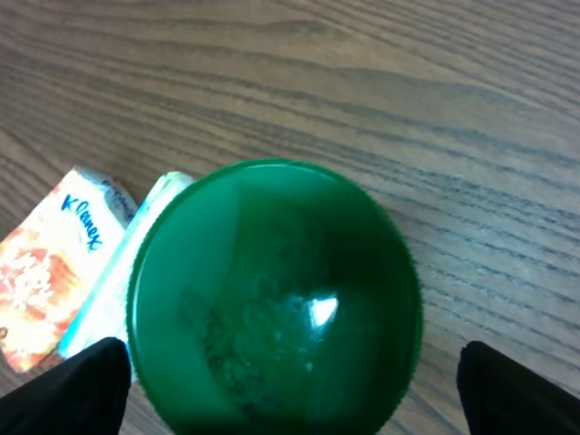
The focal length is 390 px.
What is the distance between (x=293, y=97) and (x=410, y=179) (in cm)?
6.5

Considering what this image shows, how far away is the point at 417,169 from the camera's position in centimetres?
16.2

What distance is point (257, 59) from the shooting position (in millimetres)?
187

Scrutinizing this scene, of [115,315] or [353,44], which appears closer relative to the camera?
[115,315]

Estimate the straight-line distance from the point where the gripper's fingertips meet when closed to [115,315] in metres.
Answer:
0.067

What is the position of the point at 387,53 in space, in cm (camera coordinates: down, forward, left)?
(-7.3, 17.3, -4.3)

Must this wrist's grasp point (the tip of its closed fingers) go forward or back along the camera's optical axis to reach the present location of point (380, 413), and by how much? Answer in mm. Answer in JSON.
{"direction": "back", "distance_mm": 21}

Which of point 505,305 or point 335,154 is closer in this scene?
point 505,305

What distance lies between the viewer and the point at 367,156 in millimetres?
168

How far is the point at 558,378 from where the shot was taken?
0.457 ft

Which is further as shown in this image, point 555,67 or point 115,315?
point 555,67

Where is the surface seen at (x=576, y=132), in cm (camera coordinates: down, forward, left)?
(-3.3, 15.0, -11.3)

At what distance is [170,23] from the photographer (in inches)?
7.94

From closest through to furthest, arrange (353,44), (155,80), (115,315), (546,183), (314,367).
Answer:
(314,367), (115,315), (546,183), (353,44), (155,80)

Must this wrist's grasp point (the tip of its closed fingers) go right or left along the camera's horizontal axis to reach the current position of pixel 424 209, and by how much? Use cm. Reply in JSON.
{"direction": "right", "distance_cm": 5.4}

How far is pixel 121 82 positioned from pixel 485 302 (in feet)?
0.655

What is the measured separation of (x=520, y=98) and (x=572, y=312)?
0.086 m

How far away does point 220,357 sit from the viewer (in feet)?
0.267

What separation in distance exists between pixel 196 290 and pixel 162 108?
0.139m

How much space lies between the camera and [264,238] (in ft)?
0.273

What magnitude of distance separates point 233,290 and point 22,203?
0.588 feet

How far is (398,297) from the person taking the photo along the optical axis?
0.249ft

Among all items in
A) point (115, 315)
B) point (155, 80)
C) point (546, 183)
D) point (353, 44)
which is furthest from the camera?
point (155, 80)

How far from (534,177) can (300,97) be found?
0.339 feet

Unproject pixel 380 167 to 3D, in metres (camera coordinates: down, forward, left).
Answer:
(-0.021, 0.166, -0.038)

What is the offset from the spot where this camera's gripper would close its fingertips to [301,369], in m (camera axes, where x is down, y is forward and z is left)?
(-0.004, -0.017, -0.001)

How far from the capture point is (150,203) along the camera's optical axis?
131 millimetres
